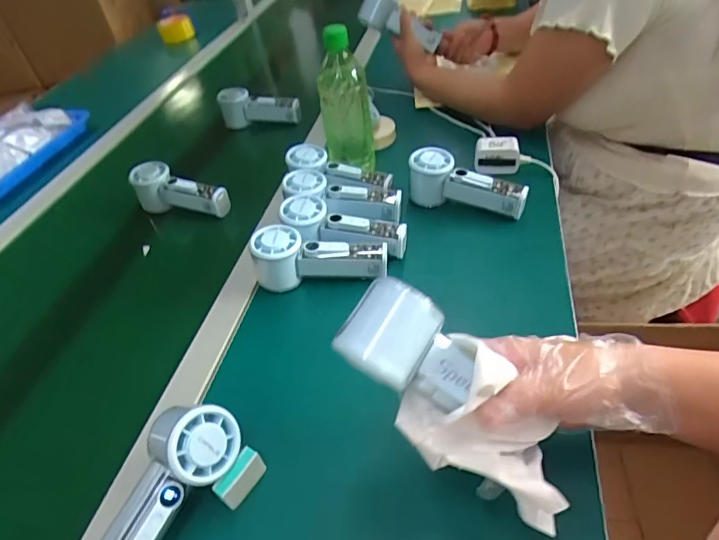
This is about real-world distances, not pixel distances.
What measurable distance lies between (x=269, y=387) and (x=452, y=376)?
32.4 centimetres

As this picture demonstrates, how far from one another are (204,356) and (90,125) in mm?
678

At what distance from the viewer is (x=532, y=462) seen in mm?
334

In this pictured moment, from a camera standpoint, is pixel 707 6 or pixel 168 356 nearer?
pixel 707 6

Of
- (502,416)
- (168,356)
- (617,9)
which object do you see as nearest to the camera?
(502,416)

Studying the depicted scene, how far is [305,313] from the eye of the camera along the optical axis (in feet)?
1.897

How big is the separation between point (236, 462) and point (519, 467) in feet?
0.698

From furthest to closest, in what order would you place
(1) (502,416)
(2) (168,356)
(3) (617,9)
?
(2) (168,356), (3) (617,9), (1) (502,416)

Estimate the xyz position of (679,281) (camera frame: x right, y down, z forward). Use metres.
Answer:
(0.558, 0.019, 0.846)

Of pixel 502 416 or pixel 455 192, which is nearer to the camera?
pixel 502 416

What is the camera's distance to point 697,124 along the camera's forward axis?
67.0cm

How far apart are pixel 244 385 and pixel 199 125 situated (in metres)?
0.585

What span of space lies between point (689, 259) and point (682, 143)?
0.229 m

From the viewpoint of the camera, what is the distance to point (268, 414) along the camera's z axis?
591 mm

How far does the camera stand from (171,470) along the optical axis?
1.192 feet

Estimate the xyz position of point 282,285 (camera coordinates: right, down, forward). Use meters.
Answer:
(-0.088, 0.018, 0.558)

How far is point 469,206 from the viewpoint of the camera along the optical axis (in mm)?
620

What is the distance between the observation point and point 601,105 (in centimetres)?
67.9

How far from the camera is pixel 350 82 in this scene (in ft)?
2.067

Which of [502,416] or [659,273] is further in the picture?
[659,273]

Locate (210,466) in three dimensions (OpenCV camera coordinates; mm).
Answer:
(-114, 150, 372)

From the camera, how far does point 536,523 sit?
1.002 feet

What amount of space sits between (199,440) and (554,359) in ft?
0.867
